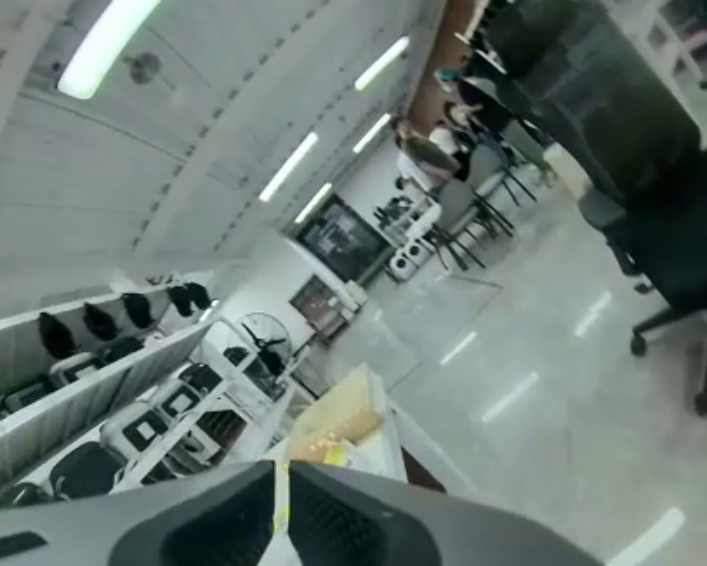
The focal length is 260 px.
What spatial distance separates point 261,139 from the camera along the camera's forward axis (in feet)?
10.59

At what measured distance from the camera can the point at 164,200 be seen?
2345mm

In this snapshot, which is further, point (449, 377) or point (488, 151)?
point (488, 151)

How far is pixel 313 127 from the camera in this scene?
4222 mm

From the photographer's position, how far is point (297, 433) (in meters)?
0.47

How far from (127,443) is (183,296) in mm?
1120

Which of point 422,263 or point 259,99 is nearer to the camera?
point 259,99

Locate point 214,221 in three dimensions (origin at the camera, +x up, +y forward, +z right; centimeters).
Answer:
(101.3, 362.0, -204.9)

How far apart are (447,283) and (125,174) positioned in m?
3.39

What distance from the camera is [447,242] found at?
2.76 metres

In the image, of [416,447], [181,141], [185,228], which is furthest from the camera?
[185,228]

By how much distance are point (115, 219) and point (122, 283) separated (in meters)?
0.65

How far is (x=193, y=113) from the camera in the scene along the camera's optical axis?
1968 mm

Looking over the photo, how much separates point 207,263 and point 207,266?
0.09 meters

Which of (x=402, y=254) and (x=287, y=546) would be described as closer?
(x=287, y=546)

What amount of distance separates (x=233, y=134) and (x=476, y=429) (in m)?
3.23

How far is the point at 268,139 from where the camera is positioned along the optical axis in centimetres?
336.6

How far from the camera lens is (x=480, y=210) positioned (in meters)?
2.72

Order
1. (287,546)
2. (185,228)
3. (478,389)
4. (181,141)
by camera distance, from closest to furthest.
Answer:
(287,546) < (478,389) < (181,141) < (185,228)

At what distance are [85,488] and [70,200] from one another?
2.07m

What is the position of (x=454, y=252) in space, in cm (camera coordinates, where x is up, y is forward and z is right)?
(33.0, 283.0, 105.7)

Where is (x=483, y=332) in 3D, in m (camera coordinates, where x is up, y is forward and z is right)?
(-0.314, 1.805, 0.915)

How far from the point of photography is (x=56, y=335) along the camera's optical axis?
611mm
